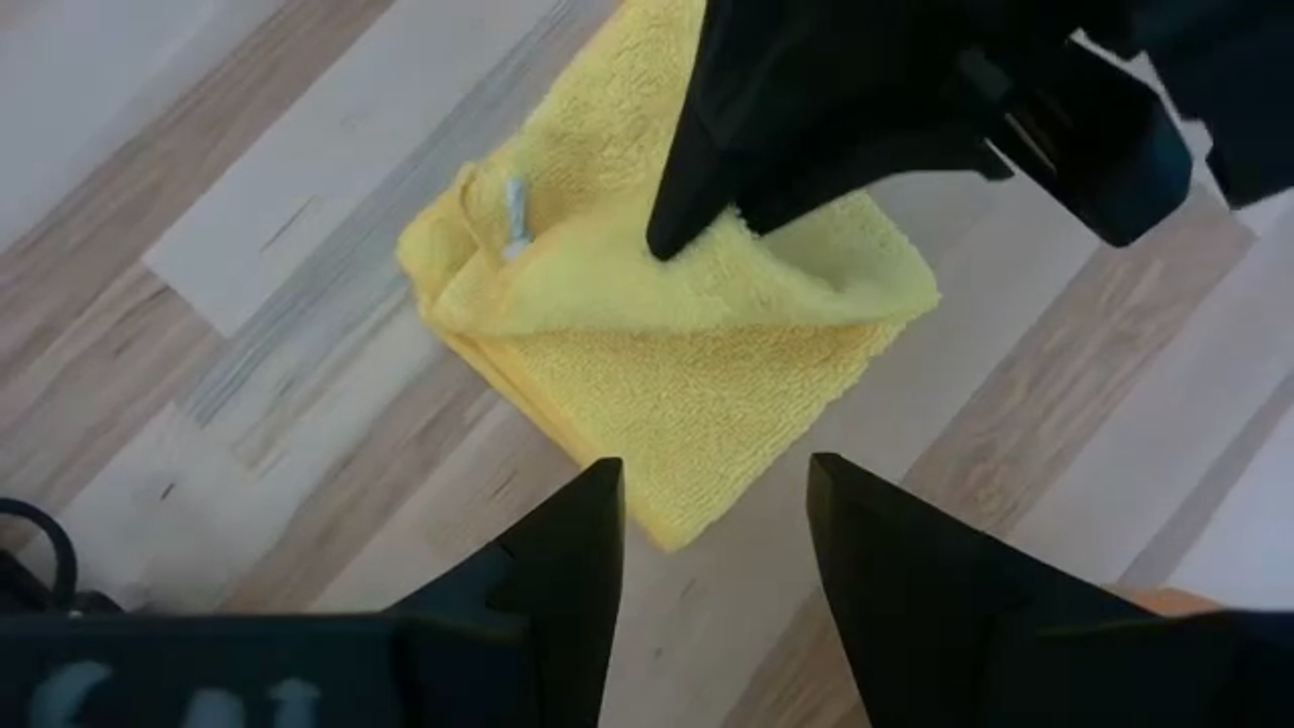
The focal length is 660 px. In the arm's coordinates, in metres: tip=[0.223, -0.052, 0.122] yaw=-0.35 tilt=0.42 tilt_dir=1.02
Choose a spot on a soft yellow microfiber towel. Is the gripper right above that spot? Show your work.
Soft yellow microfiber towel: at (676, 362)
Where the gripper would land: (653, 447)
Offset right in the picture ~ 0.007 m
Offset up in the picture ~ 0.029 m
Picture right, in the arm's axes = (cos(yaw), sin(yaw)) = (cos(-0.35), sin(-0.35)) = (0.939, -0.343)
Picture up, in the arm's axes = (-sin(yaw), cos(yaw)) = (0.343, 0.939)
Move = offset right * picture right + offset up * picture up = 0.007 * (0.939, -0.343) + 0.029 * (0.343, 0.939) = (0.017, 0.025) m
New position = tip + move = (0.223, -0.052) + (0.017, 0.025) = (0.240, -0.027) m
Distance to move = sqrt(0.017**2 + 0.025**2) = 0.030 m
Lined up (within 0.02 m)? 0.030 >= 0.02, so no
